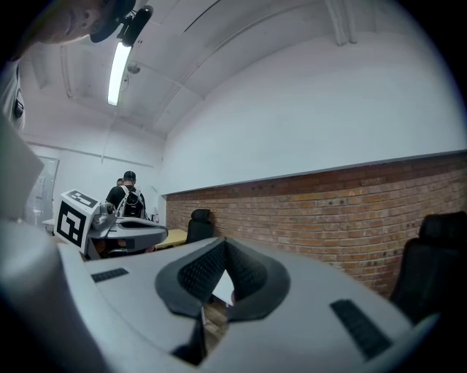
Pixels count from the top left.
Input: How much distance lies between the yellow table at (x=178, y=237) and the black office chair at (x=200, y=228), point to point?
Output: approximately 44.7 cm
